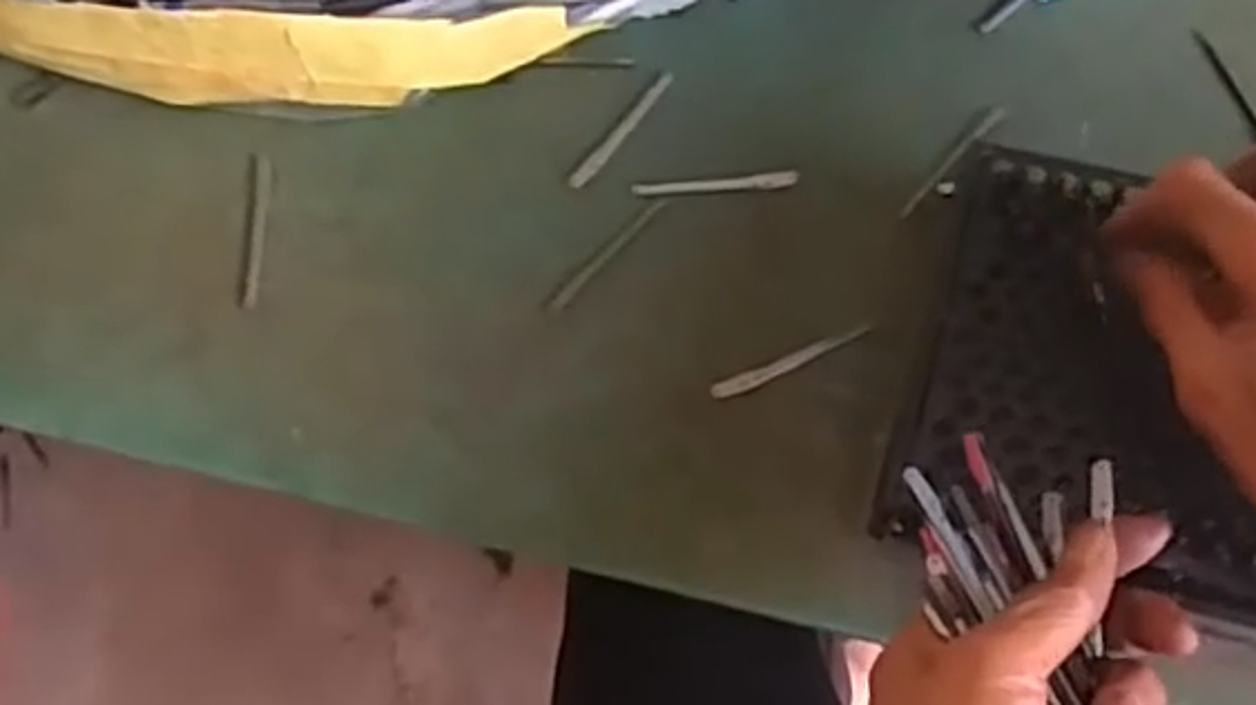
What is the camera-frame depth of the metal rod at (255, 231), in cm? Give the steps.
Edges: (262, 154), (250, 308)
True size across the line of sight: about 6.3 cm
Size in pixels = sqrt((262 - 250)^2 + (308 - 154)^2) = 154 px
Focal length: about 1270 px
Distance from the camera = focal length * true size / size in pixels = 1270 * 6.3 / 154 = 52.0 cm
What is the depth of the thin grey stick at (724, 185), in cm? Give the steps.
Edges: (633, 194), (799, 178)
True size across the line of sight: about 6.9 cm
Size in pixels = sqrt((799 - 633)^2 + (194 - 178)^2) = 167 px
Distance from the camera = focal length * true size / size in pixels = 1270 * 6.9 / 167 = 52.5 cm
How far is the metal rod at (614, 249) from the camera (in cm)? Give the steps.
Edges: (661, 198), (548, 311)
True size across the line of sight: about 6.5 cm
Size in pixels = sqrt((661 - 548)^2 + (311 - 198)^2) = 160 px
Distance from the camera = focal length * true size / size in pixels = 1270 * 6.5 / 160 = 51.6 cm
